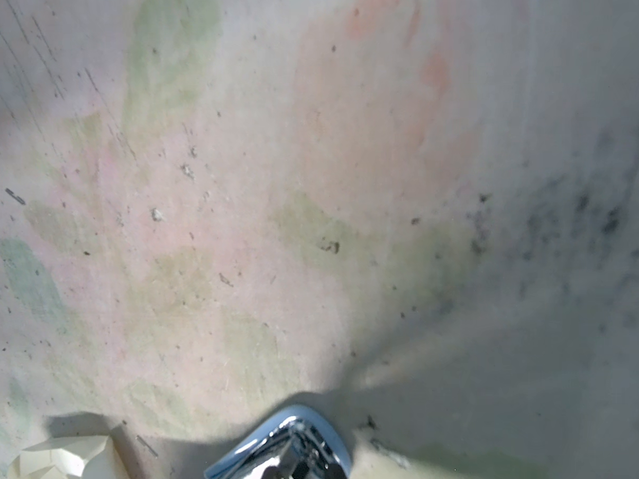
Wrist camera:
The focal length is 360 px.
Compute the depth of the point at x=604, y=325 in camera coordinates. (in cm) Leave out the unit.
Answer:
7.4
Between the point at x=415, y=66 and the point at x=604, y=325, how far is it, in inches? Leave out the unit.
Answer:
2.5
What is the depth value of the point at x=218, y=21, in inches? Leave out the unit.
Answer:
3.8
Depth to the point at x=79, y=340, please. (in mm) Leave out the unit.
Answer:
146
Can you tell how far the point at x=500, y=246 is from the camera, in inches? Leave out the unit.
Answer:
3.1
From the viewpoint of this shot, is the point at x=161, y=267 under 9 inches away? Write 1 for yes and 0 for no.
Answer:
1
